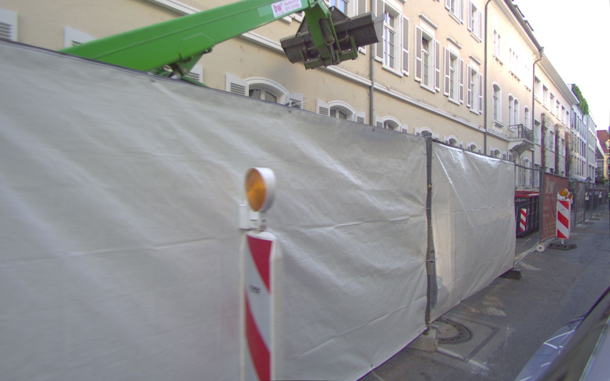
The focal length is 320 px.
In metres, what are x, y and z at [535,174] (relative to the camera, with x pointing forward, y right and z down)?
(26.77, 19.90, -1.02)

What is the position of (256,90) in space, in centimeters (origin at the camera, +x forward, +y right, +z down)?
(167, -24, -49)

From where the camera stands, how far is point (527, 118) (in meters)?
25.2

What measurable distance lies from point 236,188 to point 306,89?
82 centimetres

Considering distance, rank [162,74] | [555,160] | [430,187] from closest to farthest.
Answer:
[162,74]
[430,187]
[555,160]

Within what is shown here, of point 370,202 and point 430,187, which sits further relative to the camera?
point 430,187

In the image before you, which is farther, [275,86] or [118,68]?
[275,86]

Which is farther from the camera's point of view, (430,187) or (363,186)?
(430,187)

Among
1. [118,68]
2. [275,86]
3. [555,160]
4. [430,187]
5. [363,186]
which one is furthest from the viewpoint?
[555,160]

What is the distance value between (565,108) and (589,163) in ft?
78.8

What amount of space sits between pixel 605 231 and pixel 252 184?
15274mm

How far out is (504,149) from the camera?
2077cm

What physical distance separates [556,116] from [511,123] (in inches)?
722

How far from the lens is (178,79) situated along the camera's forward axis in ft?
4.27

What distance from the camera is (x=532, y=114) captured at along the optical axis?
26.3m

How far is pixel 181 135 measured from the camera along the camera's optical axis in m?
1.48

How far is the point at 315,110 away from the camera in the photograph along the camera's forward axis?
204cm

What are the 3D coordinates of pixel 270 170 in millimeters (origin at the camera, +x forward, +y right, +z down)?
(1805, -174, -90)

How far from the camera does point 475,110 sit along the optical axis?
683 inches

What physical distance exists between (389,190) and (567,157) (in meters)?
49.4

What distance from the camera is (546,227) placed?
843cm

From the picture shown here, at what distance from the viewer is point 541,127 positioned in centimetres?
3024

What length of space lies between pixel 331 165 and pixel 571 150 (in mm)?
51076
